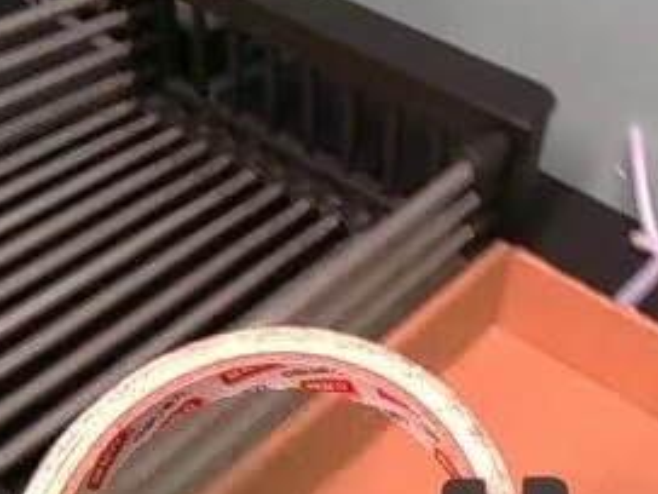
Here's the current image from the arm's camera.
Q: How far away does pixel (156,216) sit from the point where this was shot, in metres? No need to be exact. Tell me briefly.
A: The estimated depth of pixel (156,216) from the camera is 0.42 m.
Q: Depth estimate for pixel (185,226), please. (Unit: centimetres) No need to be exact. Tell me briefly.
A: Pixel (185,226) has a depth from the camera of 41 cm.
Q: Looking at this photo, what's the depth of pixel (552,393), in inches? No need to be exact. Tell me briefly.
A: In this image, the depth of pixel (552,393) is roughly 14 in.
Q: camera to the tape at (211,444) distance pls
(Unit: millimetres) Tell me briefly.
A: The range from the camera to the tape at (211,444) is 275 mm.
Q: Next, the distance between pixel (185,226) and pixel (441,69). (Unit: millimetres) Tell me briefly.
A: Taking depth into account, pixel (185,226) and pixel (441,69) are 128 mm apart.
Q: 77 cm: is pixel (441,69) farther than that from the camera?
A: nope
